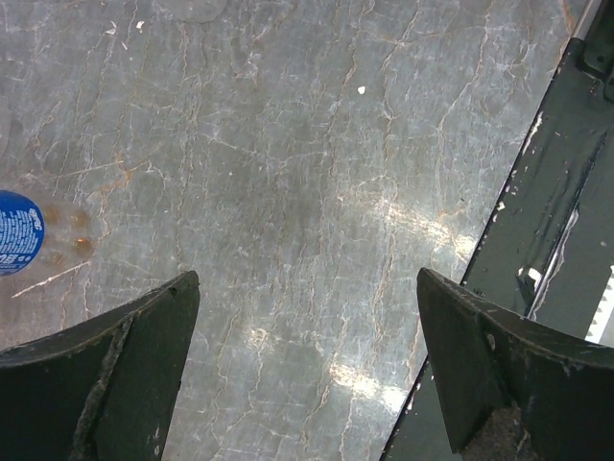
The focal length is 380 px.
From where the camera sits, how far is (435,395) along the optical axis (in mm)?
314

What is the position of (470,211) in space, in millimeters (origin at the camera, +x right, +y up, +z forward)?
(137, 17, 327)

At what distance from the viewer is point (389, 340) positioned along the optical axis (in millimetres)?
317

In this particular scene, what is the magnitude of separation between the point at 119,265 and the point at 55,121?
0.137 metres

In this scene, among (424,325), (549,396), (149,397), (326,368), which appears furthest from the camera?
(326,368)

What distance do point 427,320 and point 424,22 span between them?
303 millimetres

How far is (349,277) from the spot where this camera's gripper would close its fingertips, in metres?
0.174

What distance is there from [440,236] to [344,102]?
5.66 inches

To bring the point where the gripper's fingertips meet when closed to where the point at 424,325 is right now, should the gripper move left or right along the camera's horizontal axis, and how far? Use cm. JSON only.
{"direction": "right", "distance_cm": 4.4}

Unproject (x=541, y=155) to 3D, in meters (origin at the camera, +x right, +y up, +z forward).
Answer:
(0.203, 0.068, 0.331)

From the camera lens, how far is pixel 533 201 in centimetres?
32.8

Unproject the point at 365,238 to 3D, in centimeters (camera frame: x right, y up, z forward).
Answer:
(4.5, -0.6, 32.2)

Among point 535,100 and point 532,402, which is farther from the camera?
point 535,100

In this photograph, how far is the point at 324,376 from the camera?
0.313m

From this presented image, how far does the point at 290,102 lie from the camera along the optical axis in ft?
1.076

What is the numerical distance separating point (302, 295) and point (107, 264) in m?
0.165

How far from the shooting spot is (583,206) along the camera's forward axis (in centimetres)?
32.8

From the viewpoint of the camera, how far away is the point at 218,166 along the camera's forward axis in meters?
0.322

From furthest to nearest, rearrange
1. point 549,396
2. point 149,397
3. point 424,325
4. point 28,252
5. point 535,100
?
point 535,100, point 28,252, point 424,325, point 149,397, point 549,396

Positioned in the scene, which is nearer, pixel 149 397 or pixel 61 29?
pixel 149 397

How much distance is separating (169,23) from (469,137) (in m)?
0.284

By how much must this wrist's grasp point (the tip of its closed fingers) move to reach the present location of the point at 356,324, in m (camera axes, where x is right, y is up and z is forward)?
(0.039, -0.058, 0.168)

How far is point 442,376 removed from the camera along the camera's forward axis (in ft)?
0.403

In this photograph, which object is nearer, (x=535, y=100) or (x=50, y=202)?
(x=50, y=202)

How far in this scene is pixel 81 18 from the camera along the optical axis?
327 mm

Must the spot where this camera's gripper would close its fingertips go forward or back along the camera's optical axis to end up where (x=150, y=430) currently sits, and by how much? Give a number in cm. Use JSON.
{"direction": "back", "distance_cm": 4.5}

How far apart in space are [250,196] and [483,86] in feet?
0.751
